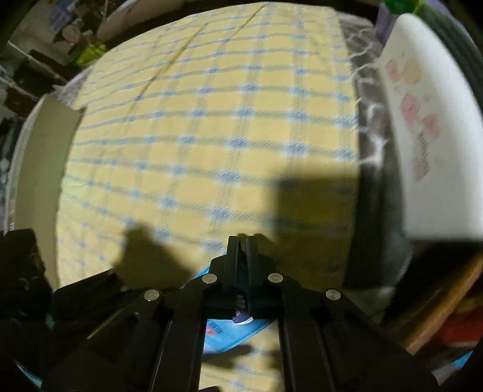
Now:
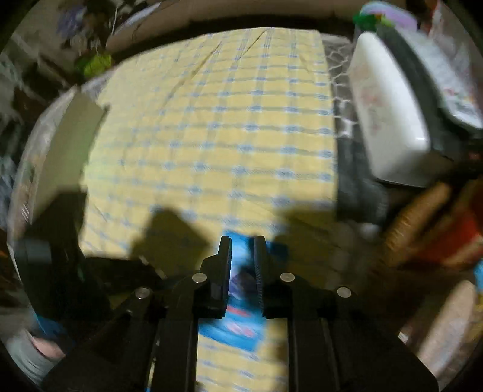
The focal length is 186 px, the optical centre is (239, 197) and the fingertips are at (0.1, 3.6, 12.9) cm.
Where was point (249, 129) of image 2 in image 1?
[233, 149]
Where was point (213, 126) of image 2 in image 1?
[187, 140]
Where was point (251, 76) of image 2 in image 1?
[242, 64]
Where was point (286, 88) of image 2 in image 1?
[289, 81]
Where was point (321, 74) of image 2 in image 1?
[339, 64]
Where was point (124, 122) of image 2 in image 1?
[95, 129]
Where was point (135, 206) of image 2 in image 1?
[106, 227]
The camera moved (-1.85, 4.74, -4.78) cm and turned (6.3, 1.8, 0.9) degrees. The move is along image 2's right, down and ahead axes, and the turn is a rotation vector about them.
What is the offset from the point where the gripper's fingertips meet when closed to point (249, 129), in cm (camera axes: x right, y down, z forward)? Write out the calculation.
In image 1: (233, 149)
Lens distortion: small
Corrected for the turn = (233, 149) rotated by (-6.3, -1.8, -0.9) degrees = (227, 170)
Disparity in y = 170 - 129 = 41 px
Pixels from centre = 170 - 197 = -27 px
Depth = (focal length * move down - pixels from centre * move ahead) / disparity = (186 * 4.74 - (-27) * (-4.78)) / 41 = (881.64 - 129.06) / 41 = 752.58 / 41 = 18.4 cm
Right of the camera ~ 1.0 cm
Down from the camera ~ -7.0 cm
From the fingertips = (right, down, depth) - fingertips = (1.0, -7.0, 18.4) - (0.1, 3.6, 12.9) = (0.9, -10.6, 5.5) cm
Between the fingers? no
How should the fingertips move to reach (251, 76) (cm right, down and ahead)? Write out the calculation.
In image 1: (242, 64)
Lens distortion: too large to triangulate
Depth ~ 19.9 cm
Right of the camera ~ 1.5 cm
Down from the camera ~ -15.4 cm
From the fingertips = (right, down, depth) - fingertips = (1.5, -15.4, 19.9) - (0.1, 3.6, 12.9) = (1.4, -19.0, 7.0) cm
Between the fingers? no
